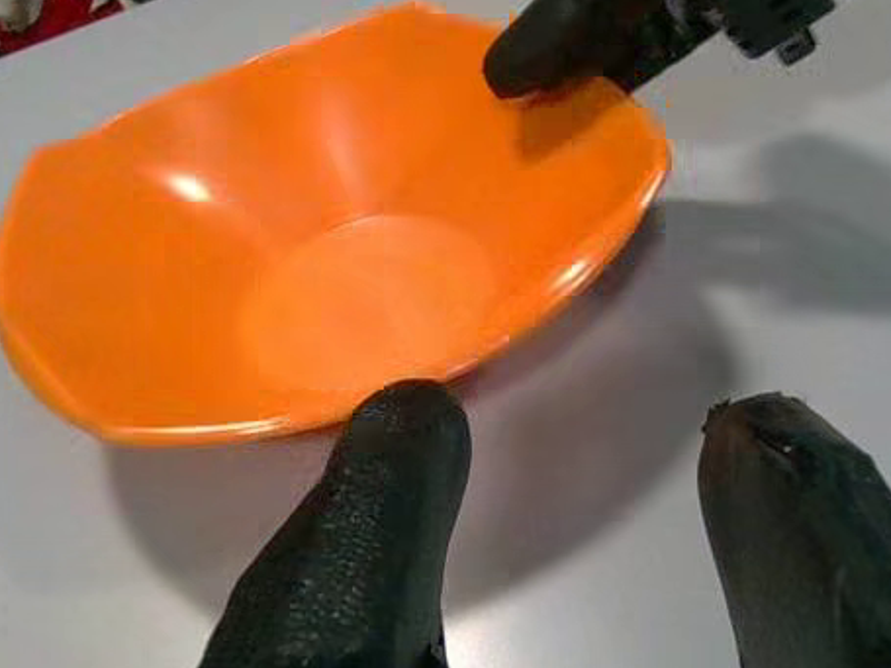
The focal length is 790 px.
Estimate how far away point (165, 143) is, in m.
0.297
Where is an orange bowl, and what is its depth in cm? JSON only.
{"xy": [324, 222], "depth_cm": 31.5}
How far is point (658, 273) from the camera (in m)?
0.269
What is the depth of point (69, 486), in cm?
23.7
